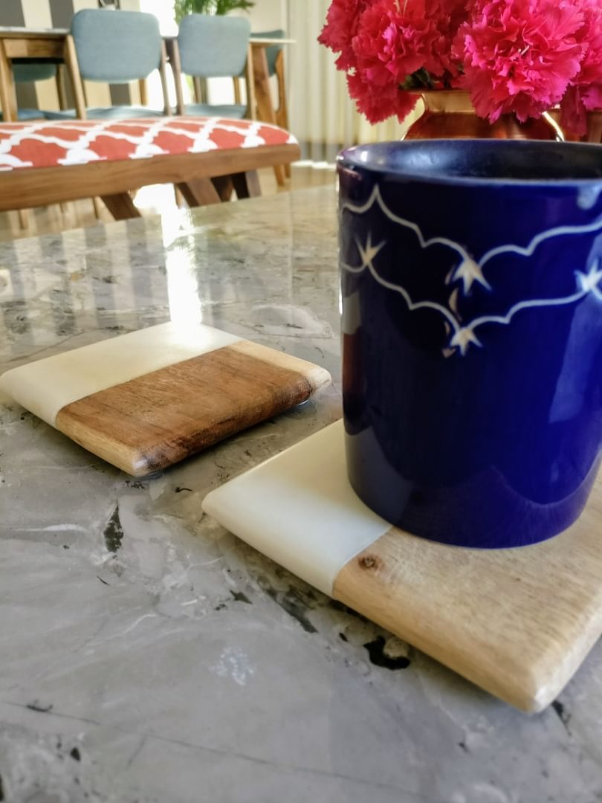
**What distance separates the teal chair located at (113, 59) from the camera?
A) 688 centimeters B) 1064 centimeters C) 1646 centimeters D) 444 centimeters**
D

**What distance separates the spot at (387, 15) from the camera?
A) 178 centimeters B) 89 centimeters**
A

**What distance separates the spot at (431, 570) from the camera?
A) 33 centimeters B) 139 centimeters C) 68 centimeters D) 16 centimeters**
B

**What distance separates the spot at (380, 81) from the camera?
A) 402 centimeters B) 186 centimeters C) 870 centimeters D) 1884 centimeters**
B

